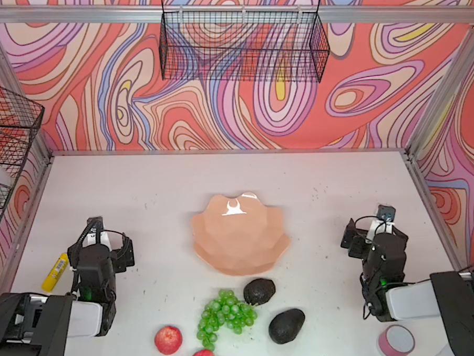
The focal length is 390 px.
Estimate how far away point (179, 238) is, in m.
1.028
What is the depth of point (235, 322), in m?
0.847
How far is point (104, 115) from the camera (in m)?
1.167
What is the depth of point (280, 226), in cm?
108.6
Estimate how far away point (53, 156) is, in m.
1.248
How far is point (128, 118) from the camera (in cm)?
118.1
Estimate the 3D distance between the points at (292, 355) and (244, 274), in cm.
20.2
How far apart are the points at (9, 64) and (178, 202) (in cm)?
57.7
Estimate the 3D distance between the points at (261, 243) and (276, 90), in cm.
44.7
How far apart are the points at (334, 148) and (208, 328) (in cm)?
74.1
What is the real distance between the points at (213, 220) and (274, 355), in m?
0.364
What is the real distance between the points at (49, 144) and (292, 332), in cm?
92.3
